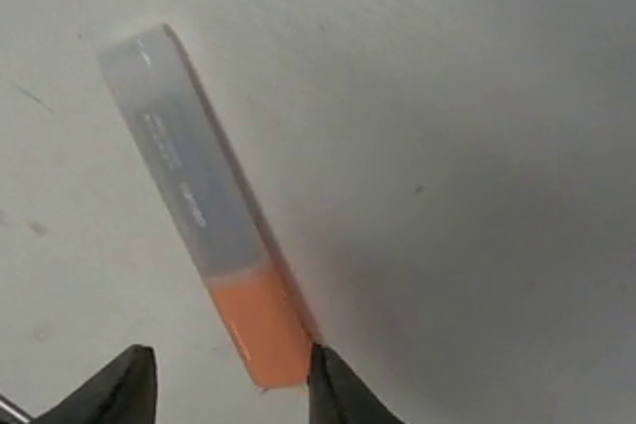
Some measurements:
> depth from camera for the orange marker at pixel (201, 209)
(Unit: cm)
Looks like 22.4 cm.
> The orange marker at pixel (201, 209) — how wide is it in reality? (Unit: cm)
Approximately 2.4 cm.
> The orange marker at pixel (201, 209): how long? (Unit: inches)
Best guess, 4.6 in.
